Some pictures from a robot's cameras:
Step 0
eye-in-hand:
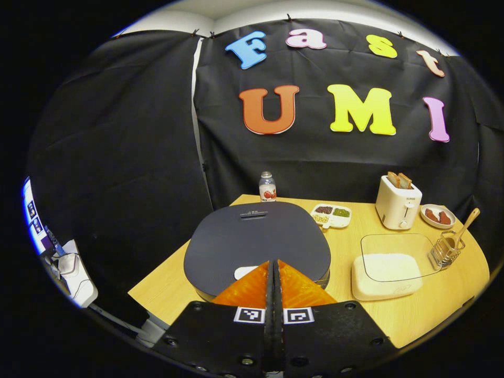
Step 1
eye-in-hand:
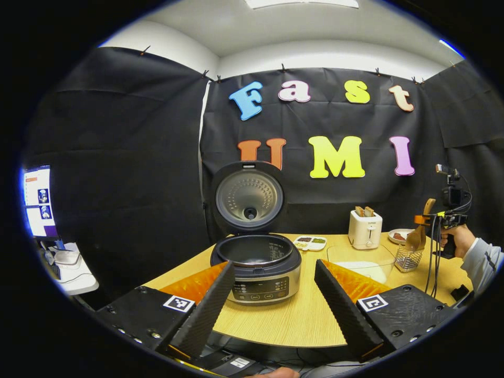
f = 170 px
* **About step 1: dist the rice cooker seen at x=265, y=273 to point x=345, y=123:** 100.2 centimetres
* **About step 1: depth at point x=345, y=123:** 83.7 centimetres
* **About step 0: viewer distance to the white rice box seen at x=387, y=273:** 23.6 centimetres
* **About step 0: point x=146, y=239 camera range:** 74.2 centimetres
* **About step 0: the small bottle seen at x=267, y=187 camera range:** 59.5 centimetres
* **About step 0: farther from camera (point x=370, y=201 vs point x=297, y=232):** Point x=370, y=201
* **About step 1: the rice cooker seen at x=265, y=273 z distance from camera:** 29.6 centimetres
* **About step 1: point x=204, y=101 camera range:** 110.8 centimetres
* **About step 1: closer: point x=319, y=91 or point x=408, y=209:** Point x=408, y=209
